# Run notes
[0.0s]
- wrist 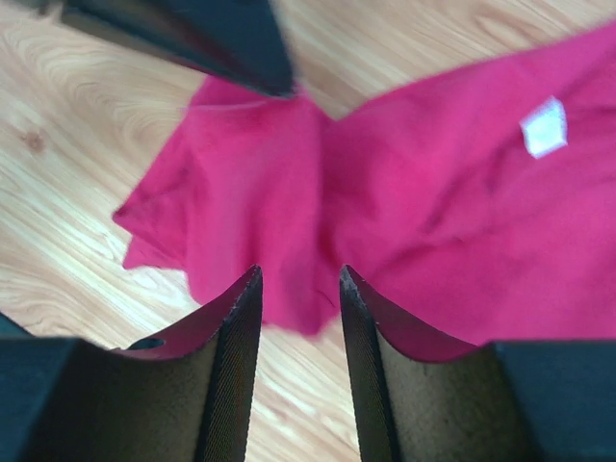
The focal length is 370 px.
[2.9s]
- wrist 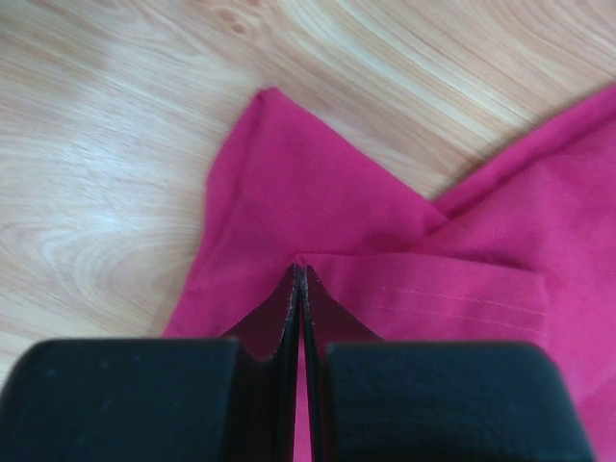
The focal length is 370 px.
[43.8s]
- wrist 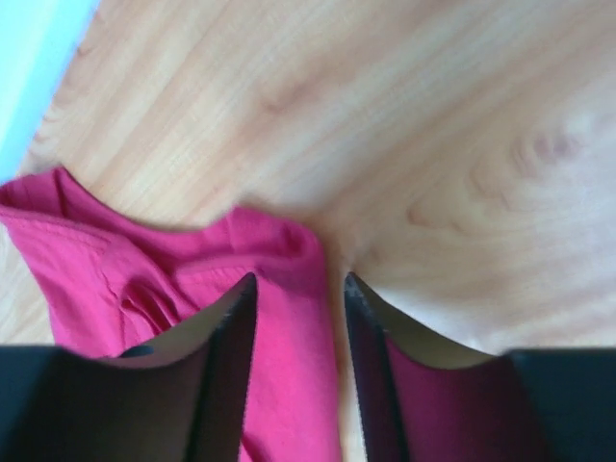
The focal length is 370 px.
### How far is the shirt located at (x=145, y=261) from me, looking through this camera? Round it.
20 cm

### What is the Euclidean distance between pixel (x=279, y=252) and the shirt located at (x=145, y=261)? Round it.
8 cm

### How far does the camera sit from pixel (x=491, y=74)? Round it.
11 cm

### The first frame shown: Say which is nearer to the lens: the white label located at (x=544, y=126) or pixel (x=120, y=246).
the white label located at (x=544, y=126)

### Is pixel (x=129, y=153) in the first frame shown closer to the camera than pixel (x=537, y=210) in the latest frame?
no

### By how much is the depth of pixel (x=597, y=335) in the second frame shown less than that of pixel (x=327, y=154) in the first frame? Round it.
8 cm

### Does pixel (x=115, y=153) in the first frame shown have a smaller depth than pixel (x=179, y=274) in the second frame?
no

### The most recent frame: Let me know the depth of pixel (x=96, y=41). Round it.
17 cm

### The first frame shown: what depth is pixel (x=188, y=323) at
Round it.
9 cm

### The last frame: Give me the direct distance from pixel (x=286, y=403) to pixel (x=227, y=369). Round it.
12 cm

